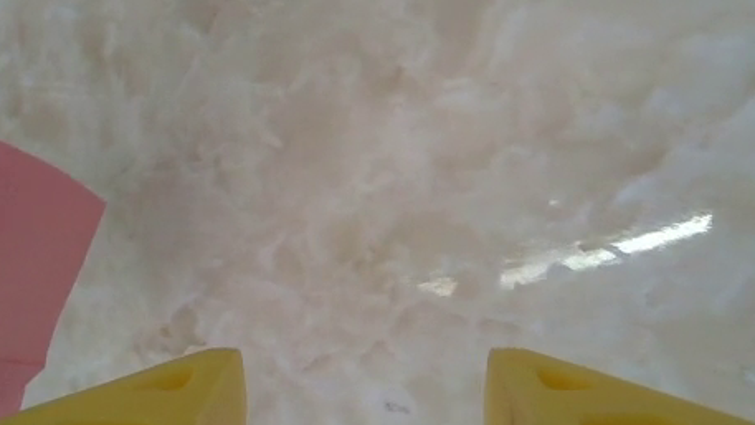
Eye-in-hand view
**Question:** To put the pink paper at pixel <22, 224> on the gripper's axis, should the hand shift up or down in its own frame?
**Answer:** down

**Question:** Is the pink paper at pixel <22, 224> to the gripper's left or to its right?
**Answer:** left

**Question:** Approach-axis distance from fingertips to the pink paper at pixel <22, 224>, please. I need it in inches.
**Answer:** approximately 7.0 in

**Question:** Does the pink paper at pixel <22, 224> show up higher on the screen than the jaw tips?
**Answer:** yes

